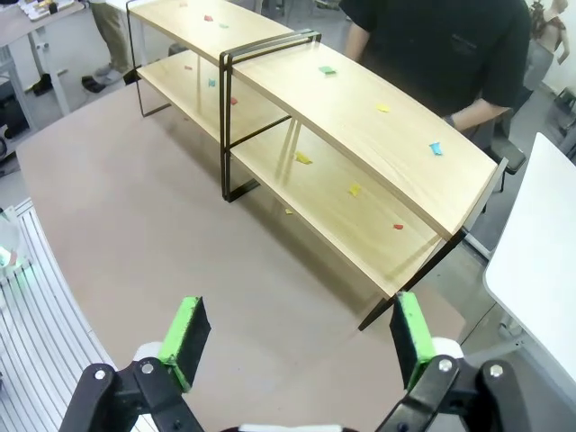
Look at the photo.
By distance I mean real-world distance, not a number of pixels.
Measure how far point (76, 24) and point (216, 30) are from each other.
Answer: 4348 mm.
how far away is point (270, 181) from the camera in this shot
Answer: 568 mm.
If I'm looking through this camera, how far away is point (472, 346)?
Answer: 1352 mm.
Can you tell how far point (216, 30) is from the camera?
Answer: 527 mm.
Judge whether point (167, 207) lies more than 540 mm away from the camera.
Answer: Yes.
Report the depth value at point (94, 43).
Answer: 2779 mm.
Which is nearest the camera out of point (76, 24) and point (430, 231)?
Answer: Point (430, 231).
